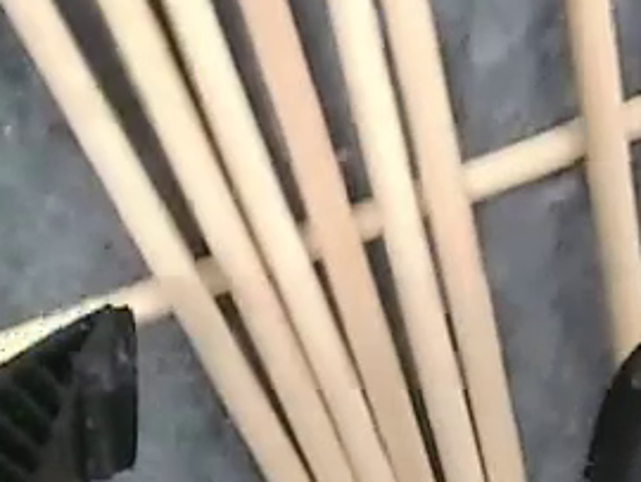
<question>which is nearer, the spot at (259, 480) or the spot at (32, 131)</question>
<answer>Pretty sure it's the spot at (32, 131).</answer>
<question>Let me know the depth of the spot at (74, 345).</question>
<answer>It's 11.8 cm away.</answer>
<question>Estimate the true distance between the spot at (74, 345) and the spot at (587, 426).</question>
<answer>The distance is about 9.3 cm.</answer>
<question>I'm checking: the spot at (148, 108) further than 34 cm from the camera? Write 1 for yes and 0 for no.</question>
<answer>0</answer>
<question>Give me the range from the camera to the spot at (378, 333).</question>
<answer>Approximately 15.7 cm.</answer>
